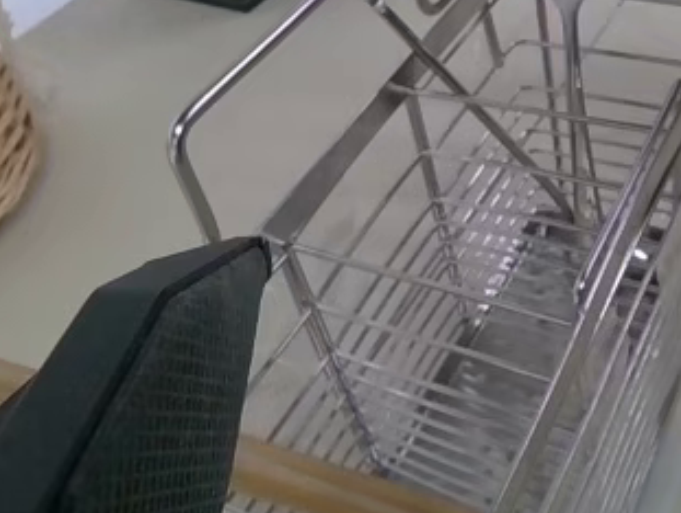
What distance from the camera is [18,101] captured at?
49.1cm

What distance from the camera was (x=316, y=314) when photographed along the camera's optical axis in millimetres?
225

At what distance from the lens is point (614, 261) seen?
163 mm

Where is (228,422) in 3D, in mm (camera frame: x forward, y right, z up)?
(92, -11, -17)

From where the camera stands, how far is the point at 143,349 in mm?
73

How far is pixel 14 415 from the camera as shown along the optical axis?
0.225ft

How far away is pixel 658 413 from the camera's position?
25.8 centimetres

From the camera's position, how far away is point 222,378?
90mm

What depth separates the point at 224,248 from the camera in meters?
0.10

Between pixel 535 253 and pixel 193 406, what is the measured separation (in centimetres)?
26.6

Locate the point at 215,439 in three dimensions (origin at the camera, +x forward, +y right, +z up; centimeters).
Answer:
(8.8, -1.2, -1.8)

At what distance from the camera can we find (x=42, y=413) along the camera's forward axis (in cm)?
6.8

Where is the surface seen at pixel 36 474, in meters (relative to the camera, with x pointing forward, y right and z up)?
(0.063, -0.020, -0.015)
